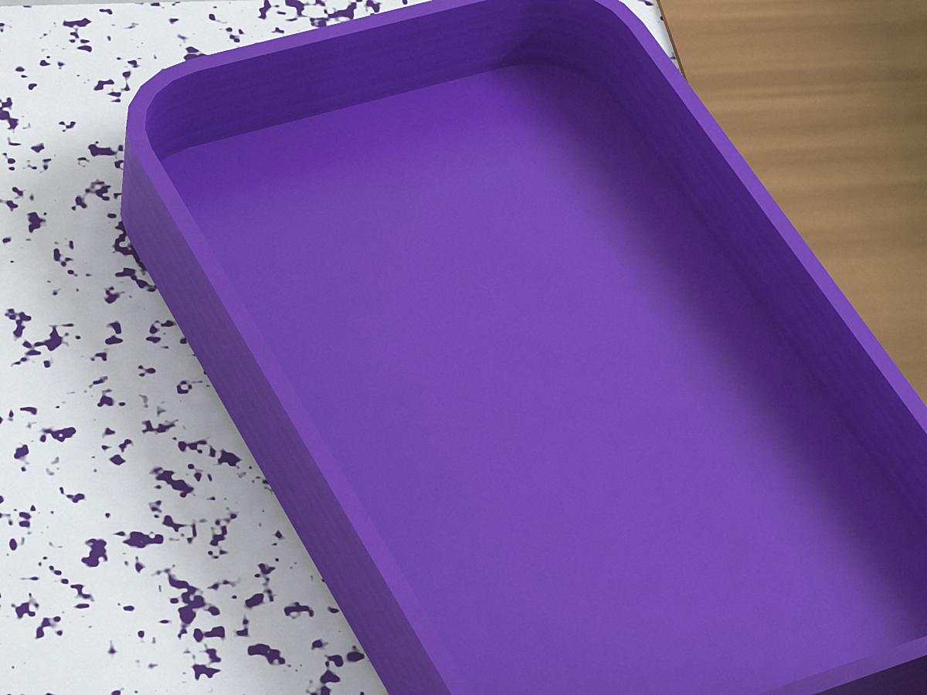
viewer distance to the spot at <117, 527>: 0.686 m
the spot at <501, 52> camera distance: 0.781 m
depth reading for the spot at <679, 449>: 0.712 m
distance from the spot at <679, 449> to the spot at <171, 161>: 0.134 m
the spot at <127, 227> camera distance: 0.737 m
